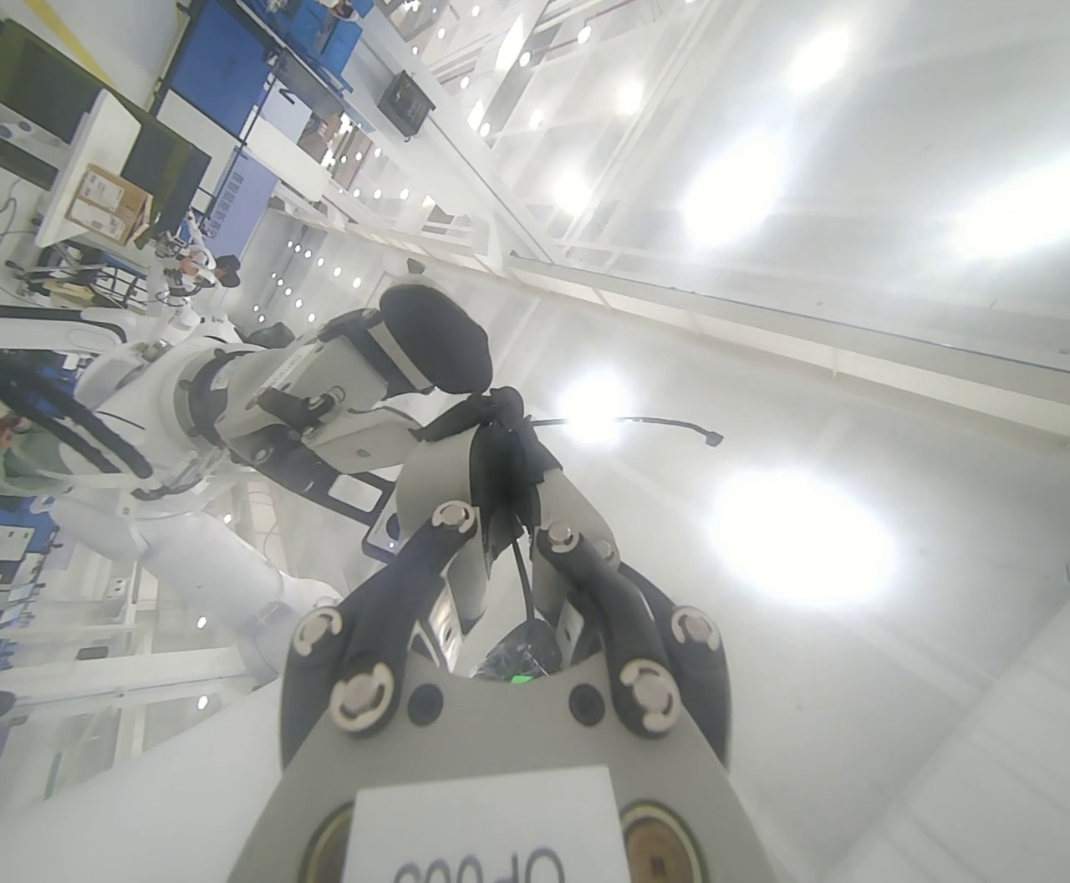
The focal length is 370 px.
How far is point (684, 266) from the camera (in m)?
4.983
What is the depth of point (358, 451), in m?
0.167
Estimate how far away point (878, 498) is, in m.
3.704
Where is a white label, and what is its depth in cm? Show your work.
Location: (552, 826)
Opposite edges: (353, 824), (619, 824)
Size in pixels = 619 - 353 = 266 px
Physical size ≈ 3.5 cm
Distance from the camera = focal length · physical size / size in pixels = 370 · 3.5 / 266 = 4.9 cm
